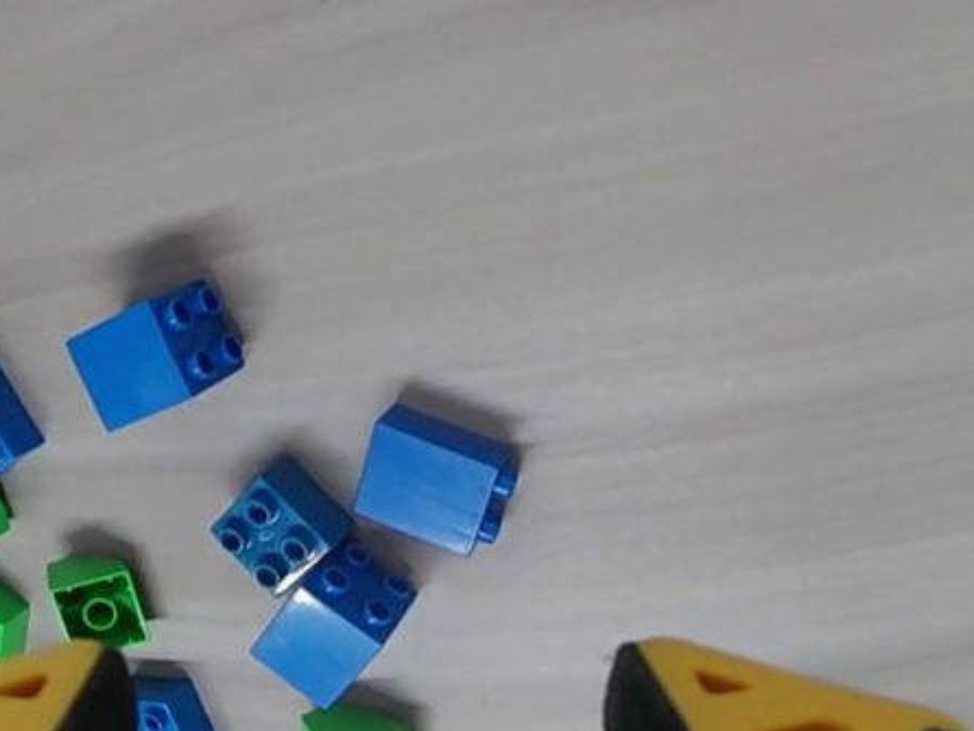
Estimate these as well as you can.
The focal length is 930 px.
Would cropping away the left half of this picture keep the blue lego at pixel x=169, y=348 in view?
No

If a crop mistakenly cut the blue lego at pixel x=169, y=348 out of the photo, which half was removed, left or right?
Left

